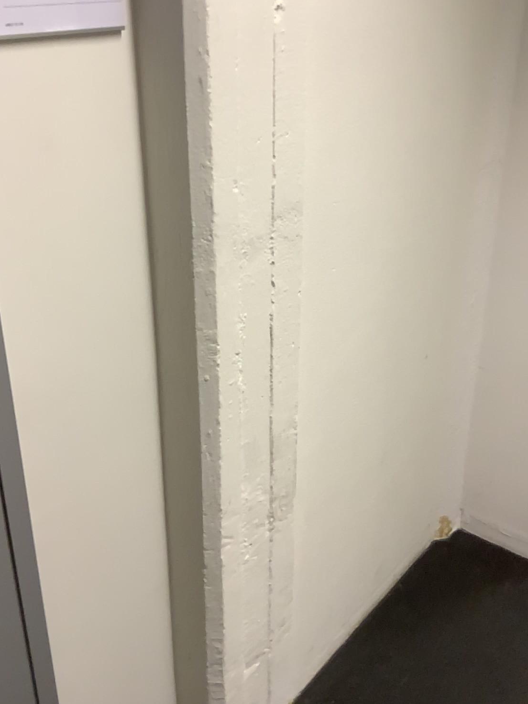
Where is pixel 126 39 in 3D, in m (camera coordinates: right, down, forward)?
(-0.19, -0.43, 1.01)

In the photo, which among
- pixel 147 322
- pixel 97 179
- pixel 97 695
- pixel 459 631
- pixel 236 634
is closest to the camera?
pixel 97 179

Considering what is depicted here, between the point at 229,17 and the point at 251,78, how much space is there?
94mm

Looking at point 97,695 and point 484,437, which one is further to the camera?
point 484,437

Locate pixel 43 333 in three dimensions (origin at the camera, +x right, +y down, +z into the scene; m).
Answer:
(-0.31, -0.03, 1.05)

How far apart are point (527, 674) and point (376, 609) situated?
38 centimetres

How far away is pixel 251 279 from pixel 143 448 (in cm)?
35

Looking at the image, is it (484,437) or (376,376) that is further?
(484,437)

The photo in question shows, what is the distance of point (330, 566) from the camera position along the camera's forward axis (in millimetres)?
1782

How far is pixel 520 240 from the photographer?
1.89 metres

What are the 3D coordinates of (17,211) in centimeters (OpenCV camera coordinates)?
(-32, -18, 96)

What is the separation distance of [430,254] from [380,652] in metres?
0.99

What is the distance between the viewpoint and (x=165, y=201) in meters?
1.11

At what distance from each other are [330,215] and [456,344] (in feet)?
2.66

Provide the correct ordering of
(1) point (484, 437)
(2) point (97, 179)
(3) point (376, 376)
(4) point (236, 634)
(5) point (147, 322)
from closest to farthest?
(2) point (97, 179) → (5) point (147, 322) → (4) point (236, 634) → (3) point (376, 376) → (1) point (484, 437)

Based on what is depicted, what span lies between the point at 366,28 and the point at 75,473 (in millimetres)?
880

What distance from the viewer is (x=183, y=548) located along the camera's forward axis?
4.56ft

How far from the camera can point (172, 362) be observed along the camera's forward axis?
4.02 ft

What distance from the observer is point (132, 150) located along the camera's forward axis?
108 cm

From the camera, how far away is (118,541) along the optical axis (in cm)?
132

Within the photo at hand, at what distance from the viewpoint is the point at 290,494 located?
1.52 metres

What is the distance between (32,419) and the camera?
3.55 ft

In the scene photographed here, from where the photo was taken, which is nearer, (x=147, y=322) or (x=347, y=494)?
(x=147, y=322)
